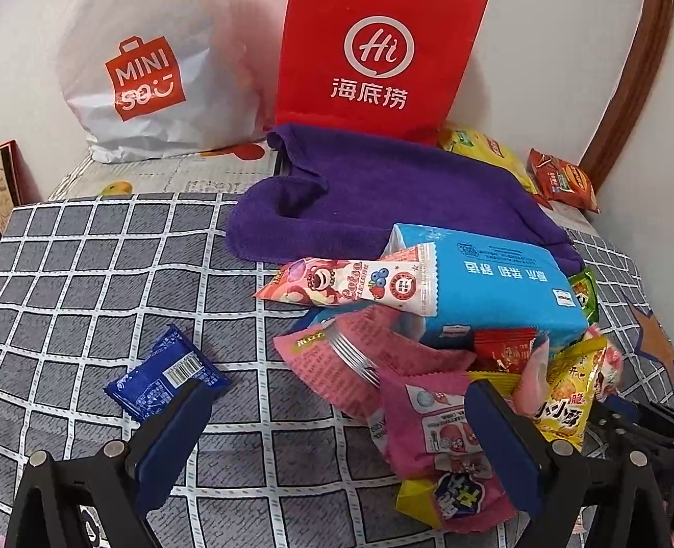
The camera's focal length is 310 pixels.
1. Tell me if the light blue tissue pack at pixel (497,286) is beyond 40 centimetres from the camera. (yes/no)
no
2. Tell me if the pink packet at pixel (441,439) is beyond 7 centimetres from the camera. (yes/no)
yes
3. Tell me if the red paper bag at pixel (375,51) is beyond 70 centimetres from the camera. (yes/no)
no
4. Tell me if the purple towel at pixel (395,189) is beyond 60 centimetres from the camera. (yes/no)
no
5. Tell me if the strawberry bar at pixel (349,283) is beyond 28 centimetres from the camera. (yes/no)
no
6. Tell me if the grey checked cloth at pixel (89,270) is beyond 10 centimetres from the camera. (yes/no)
yes
